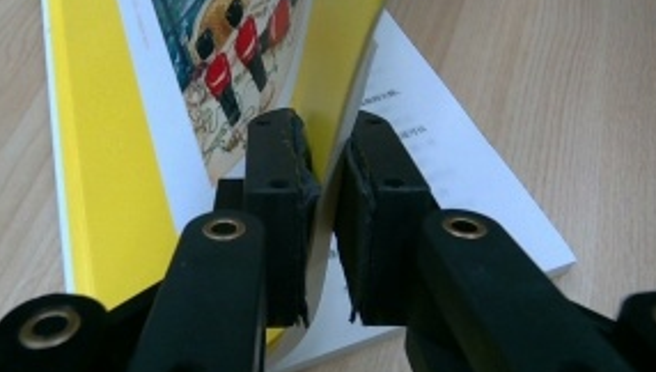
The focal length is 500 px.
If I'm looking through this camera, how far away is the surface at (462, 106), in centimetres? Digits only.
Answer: 19.9
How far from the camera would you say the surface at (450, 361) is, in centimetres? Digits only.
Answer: 7.7
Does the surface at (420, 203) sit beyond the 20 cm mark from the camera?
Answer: No.
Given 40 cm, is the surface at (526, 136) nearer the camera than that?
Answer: Yes.
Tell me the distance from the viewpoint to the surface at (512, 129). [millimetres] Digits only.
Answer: 193
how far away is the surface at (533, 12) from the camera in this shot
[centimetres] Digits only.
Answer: 23.1
